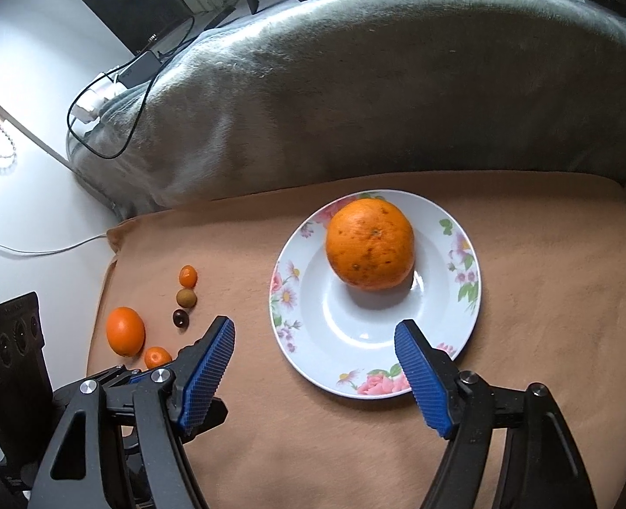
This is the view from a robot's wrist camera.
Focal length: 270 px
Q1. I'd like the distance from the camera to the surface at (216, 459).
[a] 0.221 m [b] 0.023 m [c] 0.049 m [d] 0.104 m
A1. a

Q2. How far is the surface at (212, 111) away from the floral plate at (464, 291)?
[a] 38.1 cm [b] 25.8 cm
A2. b

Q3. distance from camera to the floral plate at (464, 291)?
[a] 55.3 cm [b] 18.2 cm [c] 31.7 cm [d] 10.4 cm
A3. b

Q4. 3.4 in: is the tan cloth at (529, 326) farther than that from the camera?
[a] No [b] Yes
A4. b

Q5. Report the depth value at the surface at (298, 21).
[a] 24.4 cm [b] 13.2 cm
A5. b

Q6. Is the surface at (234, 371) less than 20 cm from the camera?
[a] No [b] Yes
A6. a

